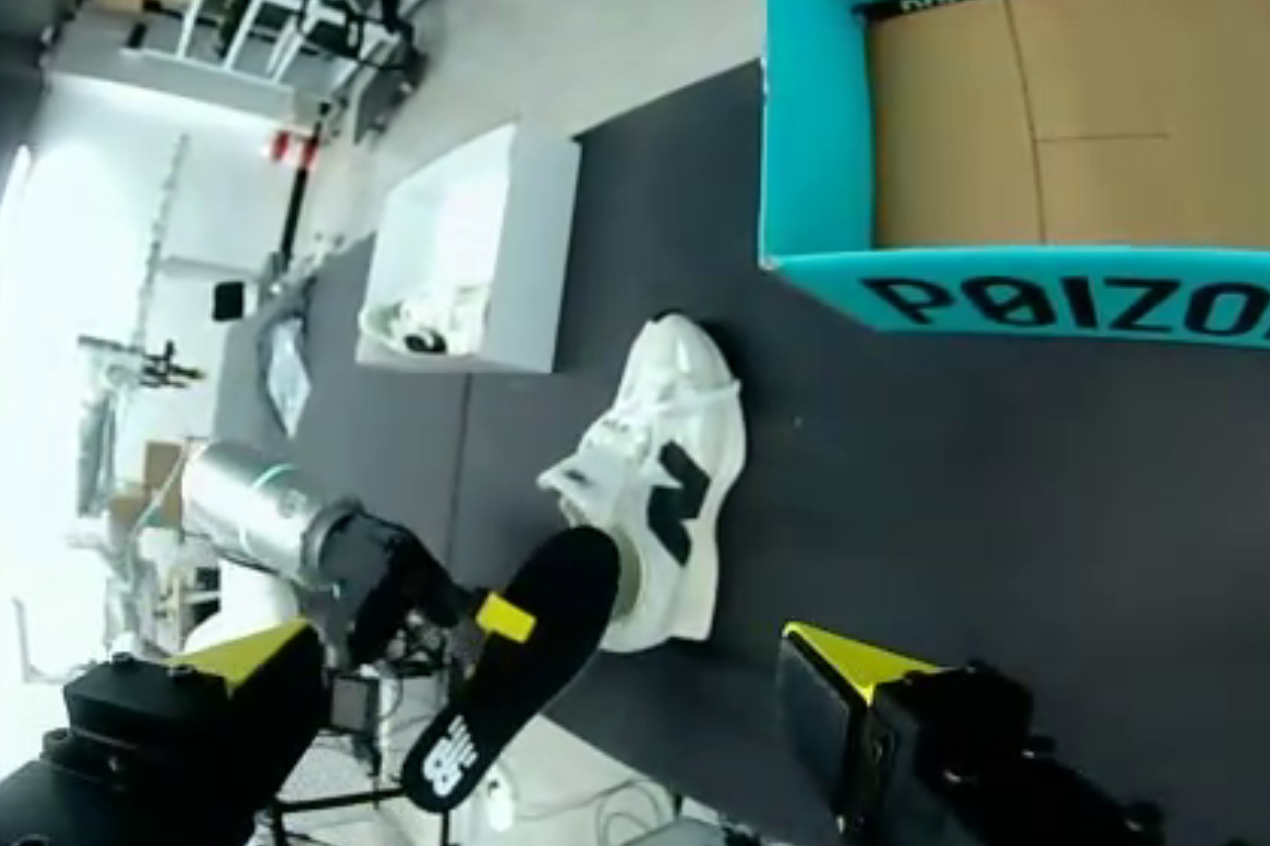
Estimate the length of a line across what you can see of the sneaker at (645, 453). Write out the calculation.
Physical size ≈ 28.3 cm
Edges: (606, 650), (673, 317)
Size in pixels = √((673 - 606)² + (650 - 317)²) = 340 px
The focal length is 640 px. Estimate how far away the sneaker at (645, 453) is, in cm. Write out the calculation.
Depth = focal length · physical size / size in pixels = 640 · 28.3 / 340 = 53.3 cm
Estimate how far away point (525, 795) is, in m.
1.856
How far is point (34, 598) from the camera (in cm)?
156.5
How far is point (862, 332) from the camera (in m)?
0.446
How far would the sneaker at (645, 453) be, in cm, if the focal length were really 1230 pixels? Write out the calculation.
Depth = focal length · physical size / size in pixels = 1230 · 28.3 / 340 = 102.4 cm
